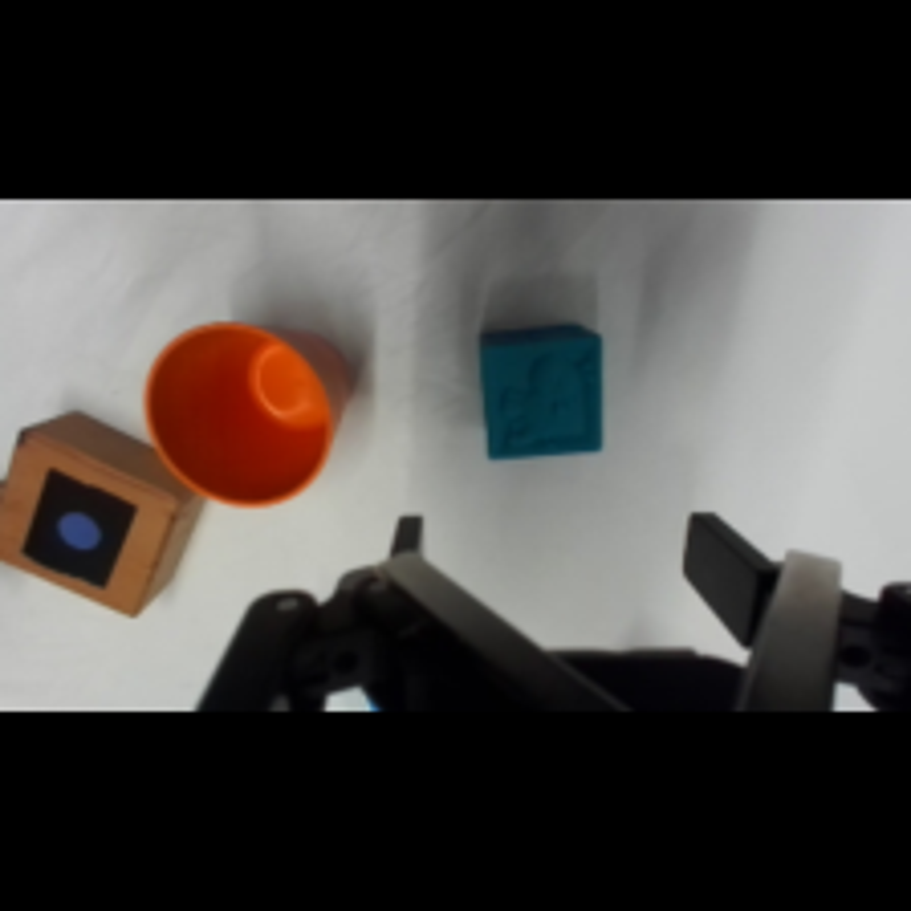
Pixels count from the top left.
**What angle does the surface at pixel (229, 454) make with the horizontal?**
roughly 80 deg

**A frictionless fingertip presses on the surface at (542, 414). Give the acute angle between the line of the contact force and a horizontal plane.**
roughly 89 deg

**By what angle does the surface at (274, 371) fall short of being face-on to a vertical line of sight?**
roughly 4 deg

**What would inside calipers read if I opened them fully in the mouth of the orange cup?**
roughly 7 centimeters

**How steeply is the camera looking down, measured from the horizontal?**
roughly 73 deg

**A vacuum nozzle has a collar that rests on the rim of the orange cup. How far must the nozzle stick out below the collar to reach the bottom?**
roughly 8 centimeters

